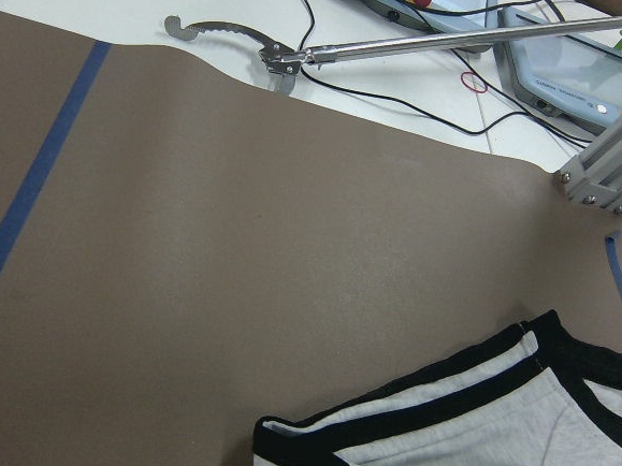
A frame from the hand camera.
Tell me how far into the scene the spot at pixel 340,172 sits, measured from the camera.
34.4 centimeters
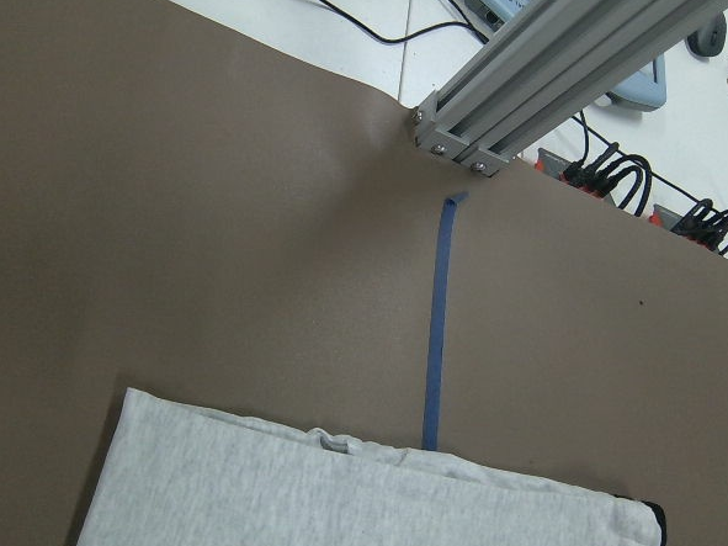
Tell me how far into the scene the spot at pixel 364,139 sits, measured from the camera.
36.8 centimeters
